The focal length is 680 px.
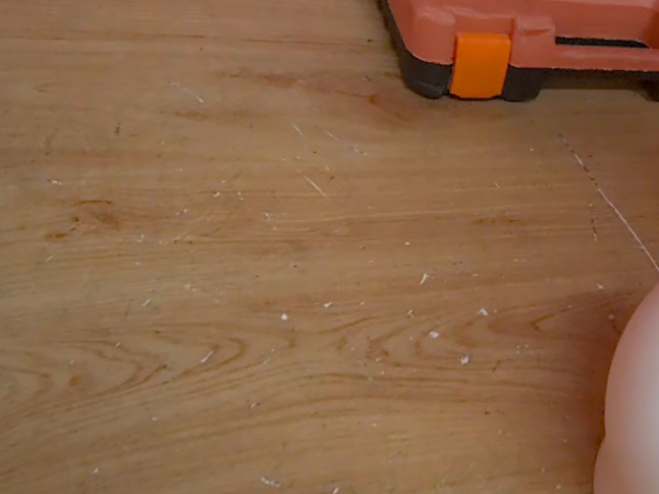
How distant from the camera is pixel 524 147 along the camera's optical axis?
405mm

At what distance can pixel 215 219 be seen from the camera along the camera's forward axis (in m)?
0.354

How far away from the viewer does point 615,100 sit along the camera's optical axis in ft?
1.474

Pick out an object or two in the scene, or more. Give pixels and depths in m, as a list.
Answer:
- orange tool case (547,7): 0.420 m

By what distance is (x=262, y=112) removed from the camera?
413 mm

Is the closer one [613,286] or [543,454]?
[543,454]

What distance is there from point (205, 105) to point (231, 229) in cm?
9.5

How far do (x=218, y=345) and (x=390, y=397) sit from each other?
0.071 metres

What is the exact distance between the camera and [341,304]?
319 millimetres

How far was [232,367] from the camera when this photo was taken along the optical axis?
0.972 ft

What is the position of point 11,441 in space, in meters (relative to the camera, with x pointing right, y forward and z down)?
(-0.098, 0.277, 0.059)

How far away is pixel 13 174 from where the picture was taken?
369 millimetres

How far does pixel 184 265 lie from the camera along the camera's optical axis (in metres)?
0.333

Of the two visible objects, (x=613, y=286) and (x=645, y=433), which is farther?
(x=613, y=286)

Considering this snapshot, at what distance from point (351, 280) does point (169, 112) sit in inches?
5.74

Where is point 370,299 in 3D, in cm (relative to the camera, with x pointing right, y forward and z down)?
(2.0, 32.1, 2.2)

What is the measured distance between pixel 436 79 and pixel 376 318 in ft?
0.543

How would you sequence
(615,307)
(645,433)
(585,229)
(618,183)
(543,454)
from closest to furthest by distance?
(645,433) < (543,454) < (615,307) < (585,229) < (618,183)
